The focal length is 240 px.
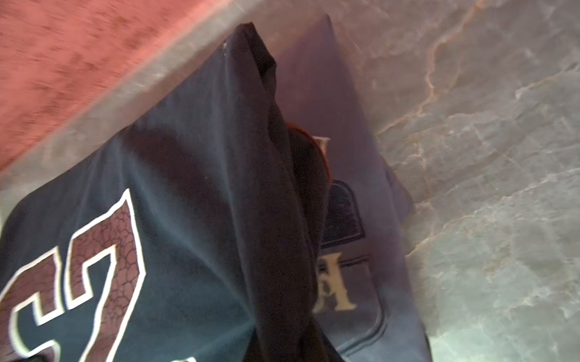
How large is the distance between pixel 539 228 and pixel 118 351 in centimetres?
26.4

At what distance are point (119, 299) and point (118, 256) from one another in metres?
0.022

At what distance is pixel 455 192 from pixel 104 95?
437mm

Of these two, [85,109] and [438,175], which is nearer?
[438,175]

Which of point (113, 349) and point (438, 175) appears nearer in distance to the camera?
point (113, 349)

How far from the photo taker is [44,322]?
15.7cm

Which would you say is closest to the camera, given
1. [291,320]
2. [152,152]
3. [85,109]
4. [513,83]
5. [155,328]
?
[291,320]

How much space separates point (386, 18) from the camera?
193 millimetres

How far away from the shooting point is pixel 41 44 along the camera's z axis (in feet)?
0.844

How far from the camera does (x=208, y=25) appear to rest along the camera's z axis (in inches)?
10.73

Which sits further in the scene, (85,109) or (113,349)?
(85,109)

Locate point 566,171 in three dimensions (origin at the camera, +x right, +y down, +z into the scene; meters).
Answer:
(0.170, -0.006, 0.158)

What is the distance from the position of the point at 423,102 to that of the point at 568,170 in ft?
0.300

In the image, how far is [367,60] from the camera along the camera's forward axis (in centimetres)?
19.8

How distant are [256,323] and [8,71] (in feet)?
1.369

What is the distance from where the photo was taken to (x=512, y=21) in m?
0.164

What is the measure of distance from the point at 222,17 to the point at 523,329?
0.362m

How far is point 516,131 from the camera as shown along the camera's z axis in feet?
0.543

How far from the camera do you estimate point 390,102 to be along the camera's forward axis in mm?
192

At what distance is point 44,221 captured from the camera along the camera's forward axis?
0.635ft

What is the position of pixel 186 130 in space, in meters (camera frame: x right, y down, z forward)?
(-0.060, -0.027, 0.136)

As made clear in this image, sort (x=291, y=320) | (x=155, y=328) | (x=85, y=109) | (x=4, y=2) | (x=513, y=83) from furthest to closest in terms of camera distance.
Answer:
(x=85, y=109)
(x=4, y=2)
(x=513, y=83)
(x=155, y=328)
(x=291, y=320)

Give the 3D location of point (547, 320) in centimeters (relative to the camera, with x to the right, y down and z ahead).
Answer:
(16.4, 8.3, 16.6)
